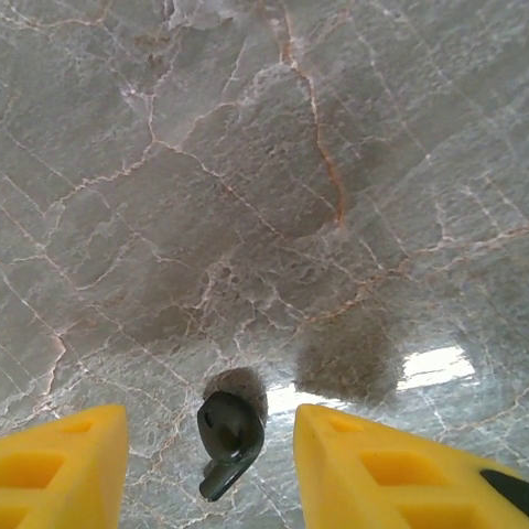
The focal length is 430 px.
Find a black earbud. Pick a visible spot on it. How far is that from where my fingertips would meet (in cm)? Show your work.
Where the fingertips would meet: at (211, 422), depth ≈ 9.3 cm
Black earbud: at (230, 427), depth ≈ 10.0 cm
Forward = object depth - fingertip depth = 10.0 - 9.3 = 0.7 cm
Right of the fingertips ≈ 0.5 cm
Down from the fingertips ≈ 0.4 cm
Distance = sqrt(forward^2 + right^2 + down^2) = sqrt(0.7^2 + 0.5^2 + 0.4^2) = 0.9 cm
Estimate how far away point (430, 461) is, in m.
0.066
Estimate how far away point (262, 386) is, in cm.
10.5
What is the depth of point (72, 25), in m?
0.091
